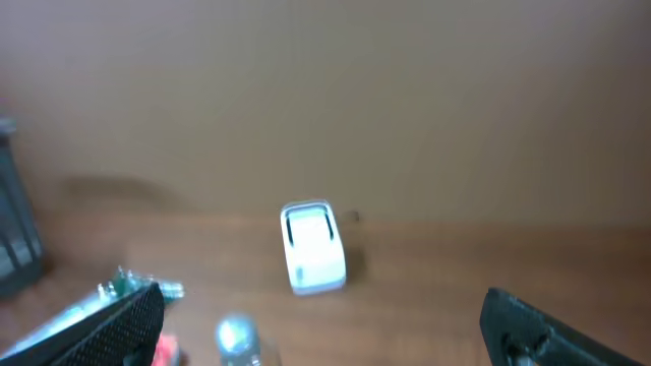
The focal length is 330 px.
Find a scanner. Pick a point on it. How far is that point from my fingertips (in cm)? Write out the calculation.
Where the fingertips would meet: pixel (321, 303), depth ≈ 9.5 cm
Scanner: pixel (312, 247), depth ≈ 51.5 cm
Ahead = object depth - fingertip depth = 51.5 - 9.5 = 42.0 cm
Right of the fingertips ≈ -1.4 cm
Down from the fingertips ≈ 6.7 cm
Distance = sqrt(ahead^2 + right^2 + down^2) = sqrt(42.0^2 + (-1.4)^2 + 6.7^2) = 42.6 cm
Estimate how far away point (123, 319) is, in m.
0.076
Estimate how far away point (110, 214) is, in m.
0.846
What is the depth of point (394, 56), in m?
0.564
